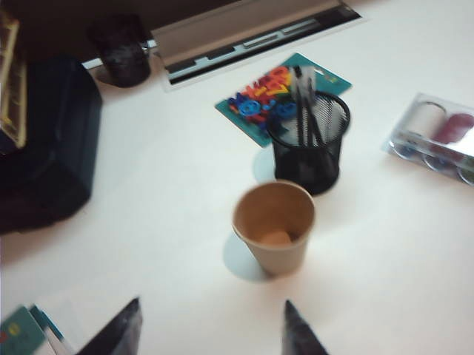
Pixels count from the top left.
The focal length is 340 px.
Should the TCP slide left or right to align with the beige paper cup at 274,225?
Right.
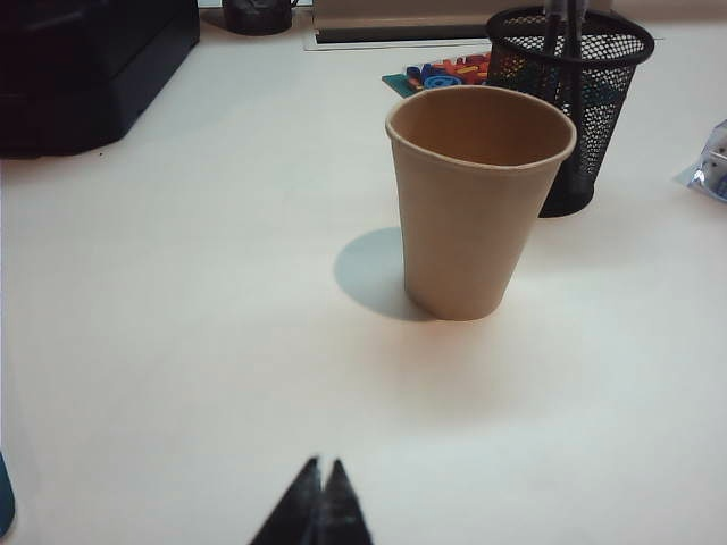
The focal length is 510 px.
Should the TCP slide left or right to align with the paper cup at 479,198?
Right.
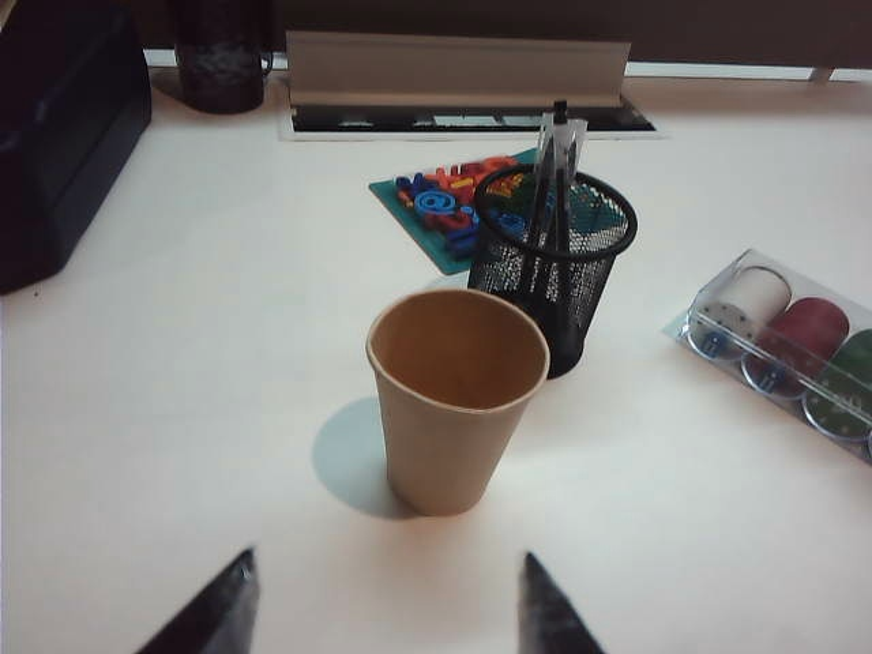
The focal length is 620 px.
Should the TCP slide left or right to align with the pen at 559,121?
Right.
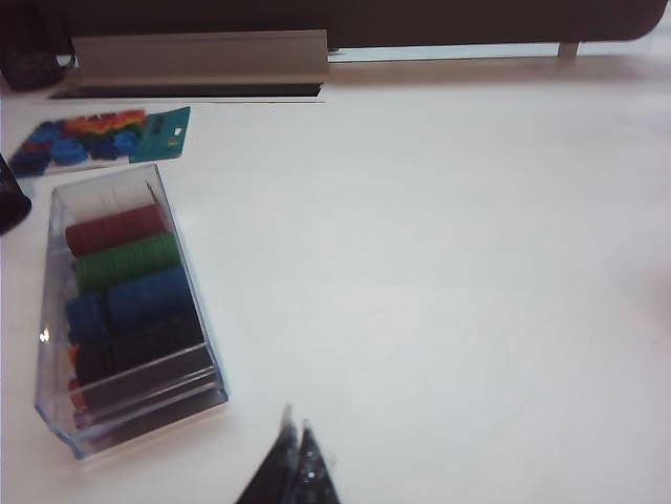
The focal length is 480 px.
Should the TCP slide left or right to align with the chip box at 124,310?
Left.
